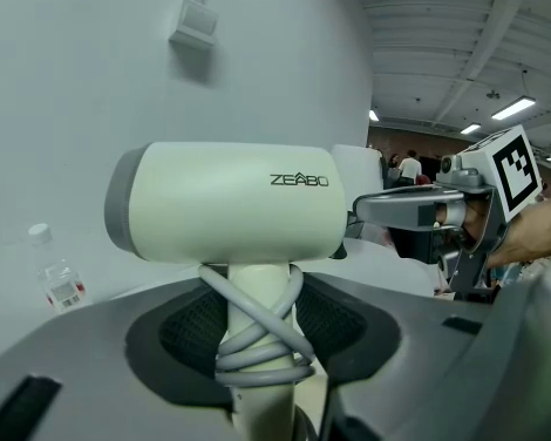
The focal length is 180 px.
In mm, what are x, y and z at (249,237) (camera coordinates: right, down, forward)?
(-11, 8, 77)

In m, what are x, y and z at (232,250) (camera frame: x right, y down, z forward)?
(-0.019, 0.014, 0.079)

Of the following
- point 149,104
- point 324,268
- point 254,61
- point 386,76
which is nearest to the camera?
point 149,104

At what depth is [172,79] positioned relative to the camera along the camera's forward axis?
0.789 feet

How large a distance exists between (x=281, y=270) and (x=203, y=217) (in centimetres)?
4.5

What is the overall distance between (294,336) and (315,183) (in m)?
0.072

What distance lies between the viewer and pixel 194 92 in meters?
0.286

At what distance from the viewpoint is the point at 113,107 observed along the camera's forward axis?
186 mm

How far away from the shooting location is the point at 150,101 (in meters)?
0.231

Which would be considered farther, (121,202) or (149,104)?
(149,104)

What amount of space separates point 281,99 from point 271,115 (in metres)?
0.082

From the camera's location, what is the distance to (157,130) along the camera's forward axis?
26.6 cm

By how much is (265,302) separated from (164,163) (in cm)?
7.9

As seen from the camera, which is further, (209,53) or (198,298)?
(209,53)

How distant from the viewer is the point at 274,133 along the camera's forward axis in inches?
21.02

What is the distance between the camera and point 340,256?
596 millimetres

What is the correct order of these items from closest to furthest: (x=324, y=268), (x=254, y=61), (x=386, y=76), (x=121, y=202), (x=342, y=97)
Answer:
(x=121, y=202)
(x=254, y=61)
(x=324, y=268)
(x=342, y=97)
(x=386, y=76)

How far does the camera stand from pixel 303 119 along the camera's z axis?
2.083 ft

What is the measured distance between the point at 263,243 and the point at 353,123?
1471 mm

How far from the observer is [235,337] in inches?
3.10

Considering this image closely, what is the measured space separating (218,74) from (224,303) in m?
0.447

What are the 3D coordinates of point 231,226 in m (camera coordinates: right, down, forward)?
(-0.019, 0.003, 0.074)

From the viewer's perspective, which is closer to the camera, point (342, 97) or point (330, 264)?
point (330, 264)
